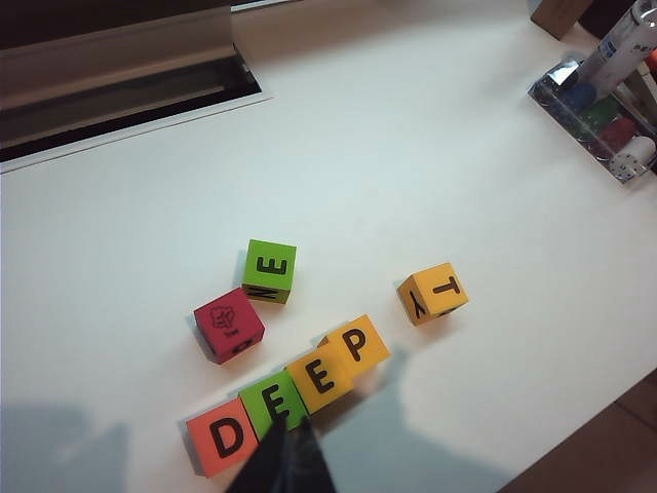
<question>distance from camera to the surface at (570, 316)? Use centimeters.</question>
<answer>60.0 cm</answer>
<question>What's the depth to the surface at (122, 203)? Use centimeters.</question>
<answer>53.3 cm</answer>
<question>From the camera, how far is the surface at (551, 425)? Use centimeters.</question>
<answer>53.6 cm</answer>
